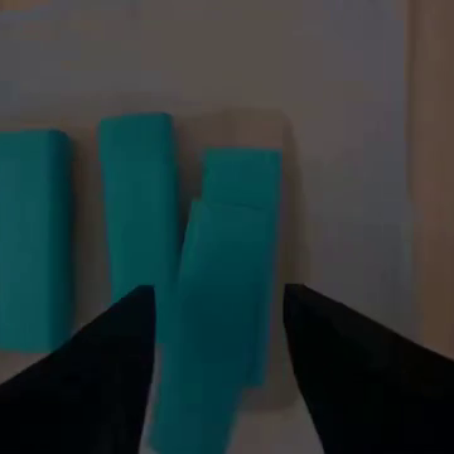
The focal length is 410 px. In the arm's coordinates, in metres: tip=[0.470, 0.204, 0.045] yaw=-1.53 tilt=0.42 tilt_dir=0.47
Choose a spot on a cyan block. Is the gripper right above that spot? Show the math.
Cyan block: at (212, 314)
Where the gripper would land: (226, 296)
Offset right in the image: about -0.004 m
Offset up in the image: about -0.005 m
Image right, in the arm's axes = (cos(yaw), sin(yaw)) = (cos(-1.53), sin(-1.53)) = (0.041, -0.999)
Image up, in the arm's axes = (-sin(yaw), cos(yaw)) = (0.999, 0.041)
Move = offset right * image right + offset up * image up = -0.004 * (0.041, -0.999) + (-0.005) * (0.999, 0.041) = (-0.005, 0.004) m
Target = tip + move = (0.470, 0.204) + (-0.005, 0.004) = (0.465, 0.208) m
Distance to move = sqrt((-0.005)^2 + 0.004^2) = 0.006 m
Lined up (within 0.02 m)? 0.006 < 0.02, so yes
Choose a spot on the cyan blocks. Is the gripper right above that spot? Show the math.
Cyan blocks: at (30, 240)
Where the gripper would land: (226, 296)
Offset right in the image: about -0.064 m
Offset up in the image: about 0.018 m
Image right, in the arm's axes = (cos(yaw), sin(yaw)) = (cos(-1.53), sin(-1.53)) = (0.041, -0.999)
Image up, in the arm's axes = (-sin(yaw), cos(yaw)) = (0.999, 0.041)
Move = offset right * image right + offset up * image up = -0.064 * (0.041, -0.999) + 0.018 * (0.999, 0.041) = (0.015, 0.065) m
Target = tip + move = (0.470, 0.204) + (0.015, 0.065) = (0.485, 0.269) m
Distance to move = sqrt(0.015^2 + 0.065^2) = 0.067 m
Lined up (within 0.02 m)? 0.067 >= 0.02, so no
